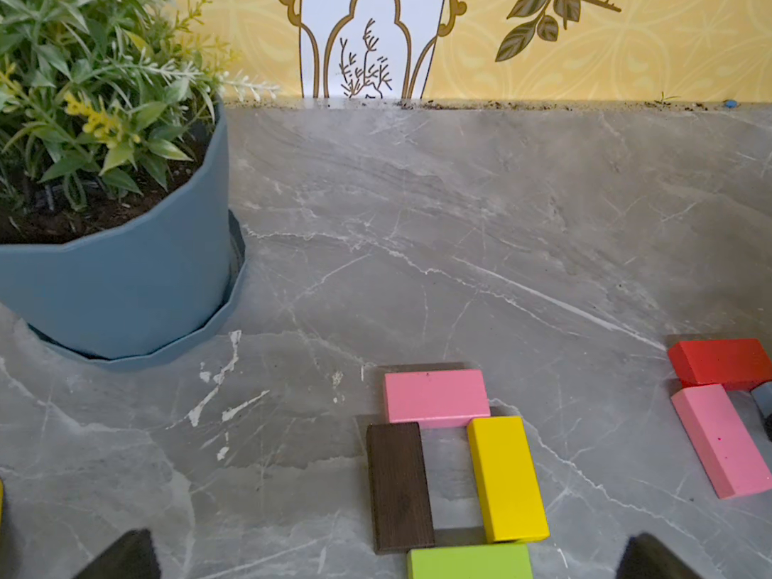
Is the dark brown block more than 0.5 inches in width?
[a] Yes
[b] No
[a] Yes
